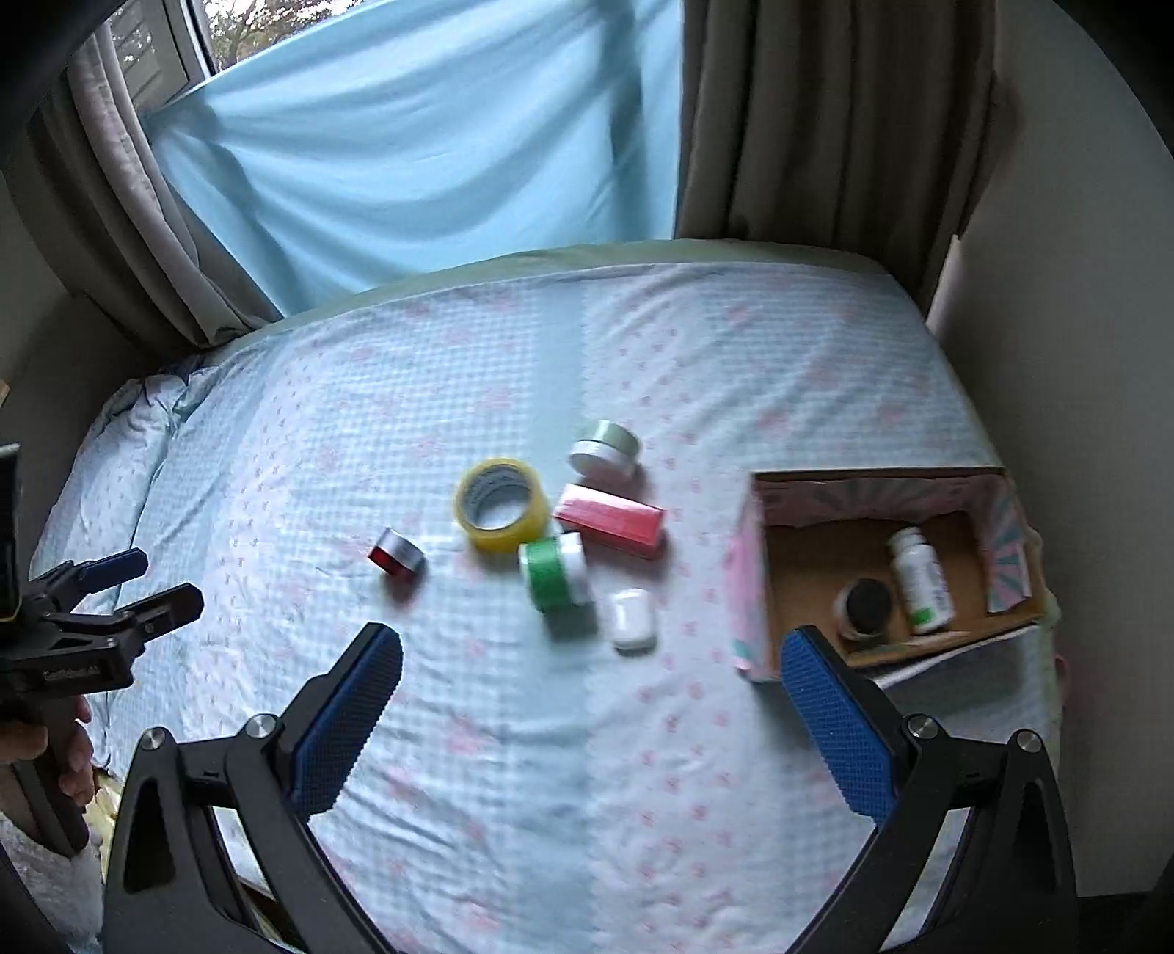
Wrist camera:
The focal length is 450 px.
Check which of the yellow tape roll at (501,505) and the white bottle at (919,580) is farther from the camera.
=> The yellow tape roll.
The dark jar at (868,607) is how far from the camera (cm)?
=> Around 36.4 centimetres.
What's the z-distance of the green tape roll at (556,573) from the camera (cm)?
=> Around 42.2 centimetres.
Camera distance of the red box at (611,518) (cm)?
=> Around 46.3 centimetres.
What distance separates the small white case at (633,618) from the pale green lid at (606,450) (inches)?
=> Around 7.0 inches.
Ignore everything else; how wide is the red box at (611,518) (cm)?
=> Around 5.5 centimetres.
